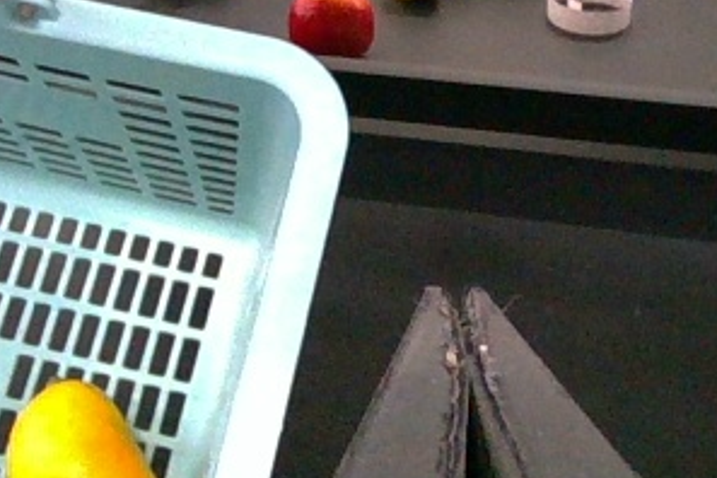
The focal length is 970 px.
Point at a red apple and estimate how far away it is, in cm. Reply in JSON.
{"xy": [334, 13], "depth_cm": 104.6}
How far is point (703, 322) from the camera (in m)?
0.698
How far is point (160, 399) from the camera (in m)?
0.513
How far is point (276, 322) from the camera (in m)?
0.332
